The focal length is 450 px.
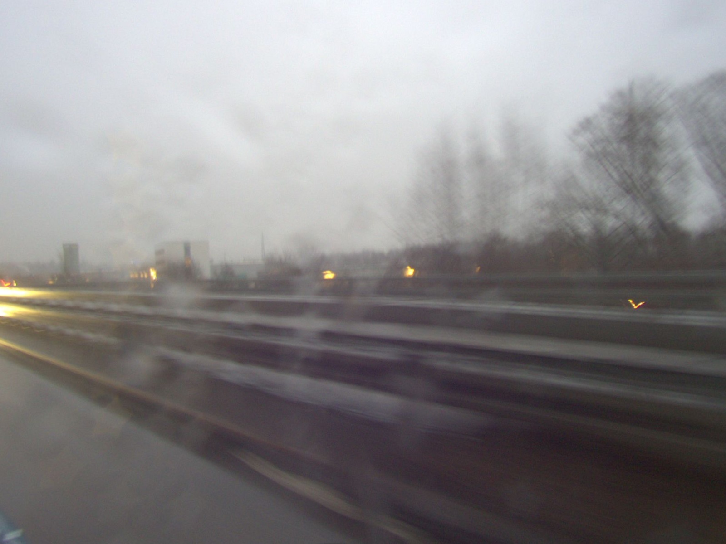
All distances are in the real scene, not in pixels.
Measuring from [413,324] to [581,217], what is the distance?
62.4ft

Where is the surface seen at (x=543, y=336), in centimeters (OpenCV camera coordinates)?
(122, 42, 317)

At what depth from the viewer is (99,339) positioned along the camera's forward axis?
29.0 ft

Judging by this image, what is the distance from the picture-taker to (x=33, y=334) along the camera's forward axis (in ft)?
36.9

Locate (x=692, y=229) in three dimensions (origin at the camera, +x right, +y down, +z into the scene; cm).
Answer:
(2074, -264, 2999)

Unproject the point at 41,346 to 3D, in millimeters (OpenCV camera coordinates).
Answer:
(-6854, 1542, 9254)

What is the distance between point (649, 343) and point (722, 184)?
35.5m

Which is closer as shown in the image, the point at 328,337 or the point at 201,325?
the point at 201,325

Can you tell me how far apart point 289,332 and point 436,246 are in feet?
38.7

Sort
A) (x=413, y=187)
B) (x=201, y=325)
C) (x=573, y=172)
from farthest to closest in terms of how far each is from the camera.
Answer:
(x=413, y=187)
(x=573, y=172)
(x=201, y=325)

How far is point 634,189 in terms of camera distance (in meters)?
30.4

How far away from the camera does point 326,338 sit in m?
10.3

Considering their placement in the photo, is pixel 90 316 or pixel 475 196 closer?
pixel 90 316

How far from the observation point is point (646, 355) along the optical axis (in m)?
2.87

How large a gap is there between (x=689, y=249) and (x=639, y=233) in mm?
3327

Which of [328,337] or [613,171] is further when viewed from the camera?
[613,171]

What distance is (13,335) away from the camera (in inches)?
441

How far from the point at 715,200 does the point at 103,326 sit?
3798 cm

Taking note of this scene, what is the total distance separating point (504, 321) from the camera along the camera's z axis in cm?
334

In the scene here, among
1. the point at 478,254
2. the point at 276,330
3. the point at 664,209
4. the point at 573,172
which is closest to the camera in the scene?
the point at 276,330

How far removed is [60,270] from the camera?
171 feet

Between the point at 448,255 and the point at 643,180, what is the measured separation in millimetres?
17972

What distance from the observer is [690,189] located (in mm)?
32958
